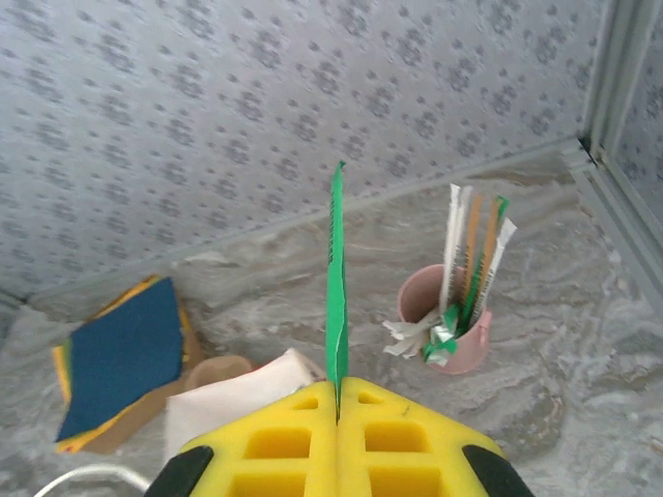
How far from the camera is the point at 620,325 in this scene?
47.2cm

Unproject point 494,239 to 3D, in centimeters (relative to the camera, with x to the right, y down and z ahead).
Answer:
(15.3, -0.9, 38.2)

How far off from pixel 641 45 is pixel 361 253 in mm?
454

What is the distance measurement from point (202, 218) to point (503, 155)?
0.55 metres

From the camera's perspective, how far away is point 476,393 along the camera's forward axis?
1.590 feet

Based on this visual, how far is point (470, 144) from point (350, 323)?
0.35 m

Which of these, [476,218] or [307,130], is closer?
[476,218]

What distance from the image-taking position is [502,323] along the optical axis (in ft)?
1.70

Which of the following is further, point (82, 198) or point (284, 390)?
point (82, 198)

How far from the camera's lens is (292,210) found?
0.75m

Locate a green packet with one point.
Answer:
[337, 281]

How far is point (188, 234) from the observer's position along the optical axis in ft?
2.58

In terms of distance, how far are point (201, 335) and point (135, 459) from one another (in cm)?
19.7

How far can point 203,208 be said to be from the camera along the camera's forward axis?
28.81 inches

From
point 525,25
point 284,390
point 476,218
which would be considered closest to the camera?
point 284,390

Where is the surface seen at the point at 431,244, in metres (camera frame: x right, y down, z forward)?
(0.150, -0.006, 0.618)

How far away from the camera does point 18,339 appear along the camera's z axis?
825 mm

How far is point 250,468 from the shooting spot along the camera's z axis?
2.30 inches
